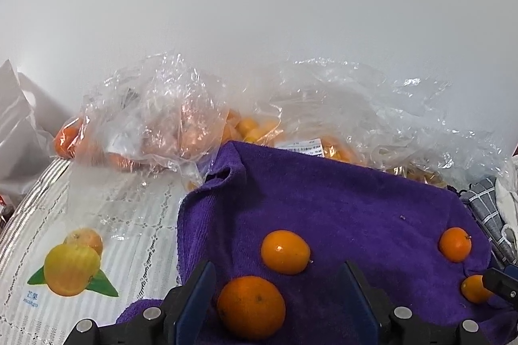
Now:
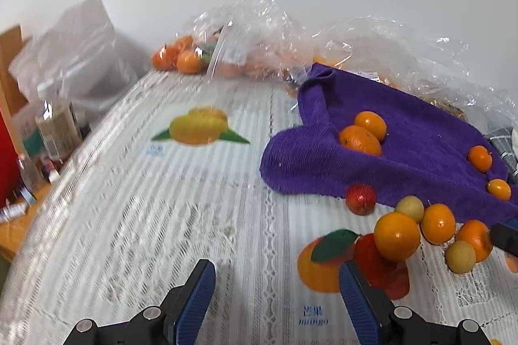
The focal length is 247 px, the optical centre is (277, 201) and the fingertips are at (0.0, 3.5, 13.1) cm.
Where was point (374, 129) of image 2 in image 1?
[285, 262]
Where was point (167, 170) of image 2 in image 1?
[39, 329]
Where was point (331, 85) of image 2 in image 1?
[239, 180]
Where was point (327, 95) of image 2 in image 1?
[231, 198]
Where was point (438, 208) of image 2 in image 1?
out of view
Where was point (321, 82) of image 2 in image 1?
[214, 190]
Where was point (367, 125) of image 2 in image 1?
[277, 256]
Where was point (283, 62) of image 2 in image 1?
[182, 147]
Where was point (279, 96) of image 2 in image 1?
[175, 200]
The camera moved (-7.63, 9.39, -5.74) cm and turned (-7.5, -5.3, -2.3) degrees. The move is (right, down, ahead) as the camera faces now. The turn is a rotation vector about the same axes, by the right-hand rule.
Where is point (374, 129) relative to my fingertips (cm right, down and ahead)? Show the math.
Same point in image 1: (285, 262)
Lens distortion: too large to triangulate
Estimated depth ≈ 22.9 cm
Right of the camera ≈ 9.8 cm
Down from the camera ≈ -7.3 cm
Offset = (right, down, depth) − fingertips = (9.8, -7.3, 22.9) − (0.0, 3.5, 13.1) = (9.8, -10.8, 9.8) cm
If I closed now, would that point be between the fingertips? no
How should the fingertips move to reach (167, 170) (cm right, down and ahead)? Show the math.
Same point in image 1: (39, 329)
Lens distortion: too large to triangulate
Estimated depth ≈ 17.3 cm
Right of the camera ≈ -8.3 cm
Down from the camera ≈ -2.4 cm
Offset = (right, down, depth) − fingertips = (-8.3, -2.4, 17.3) − (0.0, 3.5, 13.1) = (-8.3, -5.9, 4.2) cm
If I closed now, would that point be between the fingertips? no
